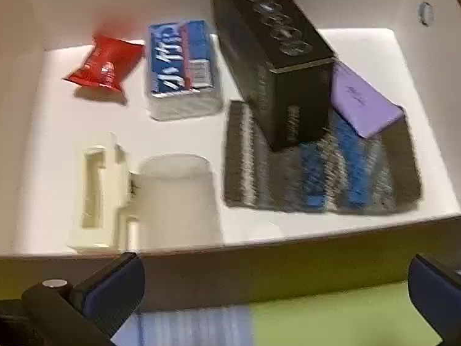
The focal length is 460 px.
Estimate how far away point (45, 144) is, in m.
0.340
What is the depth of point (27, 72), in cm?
34.0
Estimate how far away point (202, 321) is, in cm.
28.0
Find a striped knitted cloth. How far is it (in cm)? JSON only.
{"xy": [320, 170], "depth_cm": 32.0}
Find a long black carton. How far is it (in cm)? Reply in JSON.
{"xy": [271, 47], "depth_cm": 28.3}
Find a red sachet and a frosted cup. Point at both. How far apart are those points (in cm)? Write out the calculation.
Red sachet: pixel (104, 62), depth ≈ 35.3 cm
Frosted cup: pixel (178, 201), depth ≈ 30.4 cm
Gap in the image plane ≈ 12.9 cm
Depth gap = 35.3 - 30.4 = 4.9 cm
Straight-line distance = sqrt(gap in the image plane^2 + depth gap^2) = sqrt(12.9^2 + 4.9^2) = 13.8 cm
